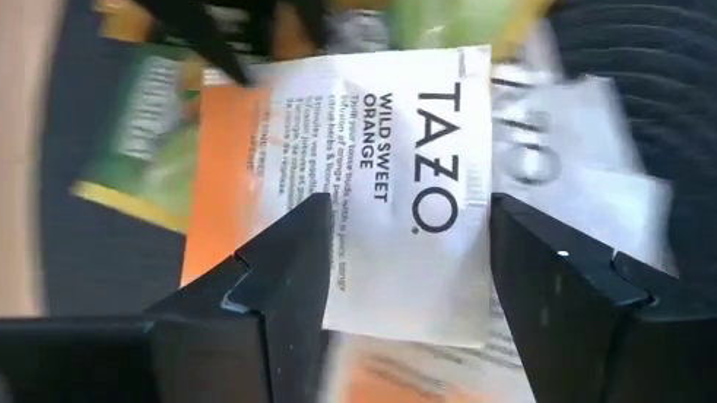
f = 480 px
**Question:** Operator question: how far should I jog the arm left/right and up/down to center on the Tazo sachet seen at (x=405, y=193)? I need it in millimeters. Return JSON. Positive means right and up.
**Answer:** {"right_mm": -3, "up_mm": 5}

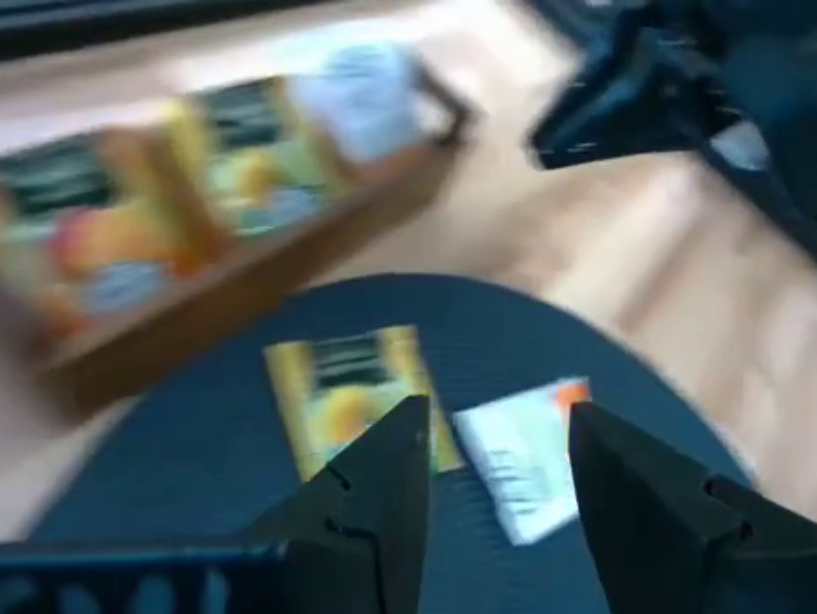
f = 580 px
**Question:** Operator question: how far should I jog the arm left/right and up/down to center on the white sachet seen at (x=522, y=452)? I need it in millimeters. Return JSON. Positive means right and up.
**Answer:** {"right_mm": 23, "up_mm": -103}

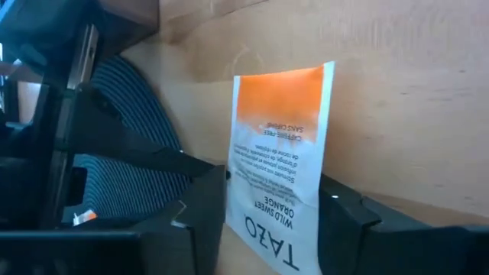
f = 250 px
**Question:** Operator question: how far should I jog the arm left/right and up/down to center on the white-with-orange tea sachet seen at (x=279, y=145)? I need it in millimeters. Return JSON. Use signs: + is right and up.
**Answer:** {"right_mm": 5, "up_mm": 15}

